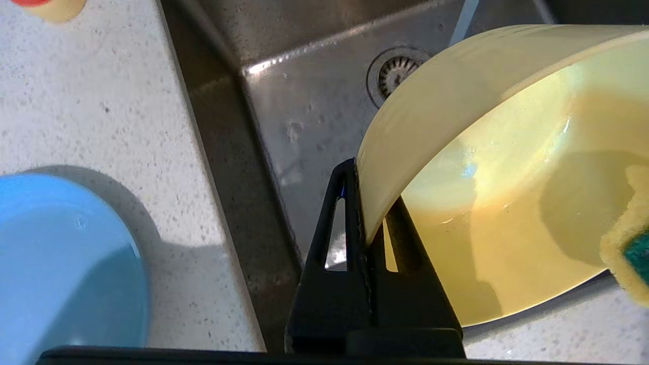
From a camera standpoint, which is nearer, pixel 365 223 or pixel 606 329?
pixel 365 223

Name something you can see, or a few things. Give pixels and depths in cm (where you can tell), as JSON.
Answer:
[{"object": "drain", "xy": [395, 76]}, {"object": "light blue dish", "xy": [61, 263], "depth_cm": 24.1}]

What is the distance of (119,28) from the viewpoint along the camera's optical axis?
28.6cm

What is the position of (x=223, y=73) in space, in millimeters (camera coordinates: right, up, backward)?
(-127, 138, -397)

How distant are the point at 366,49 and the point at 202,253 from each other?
1.221 feet

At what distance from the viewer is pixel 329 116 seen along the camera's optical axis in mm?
463

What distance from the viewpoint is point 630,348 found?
237 millimetres

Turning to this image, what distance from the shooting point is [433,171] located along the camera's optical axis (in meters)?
0.161

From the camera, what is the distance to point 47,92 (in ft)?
0.918

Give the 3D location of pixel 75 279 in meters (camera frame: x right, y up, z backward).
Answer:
(-0.186, -0.068, -0.237)

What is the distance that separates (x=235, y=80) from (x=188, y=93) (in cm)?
18.3

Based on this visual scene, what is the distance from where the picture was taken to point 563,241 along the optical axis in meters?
0.142

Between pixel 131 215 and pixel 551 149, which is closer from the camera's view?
pixel 551 149

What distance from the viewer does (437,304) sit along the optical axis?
2.93 inches

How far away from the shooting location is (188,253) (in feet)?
0.796

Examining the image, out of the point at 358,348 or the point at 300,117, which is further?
the point at 300,117

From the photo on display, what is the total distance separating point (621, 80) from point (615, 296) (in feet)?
0.684

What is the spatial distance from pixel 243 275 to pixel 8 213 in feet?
0.625
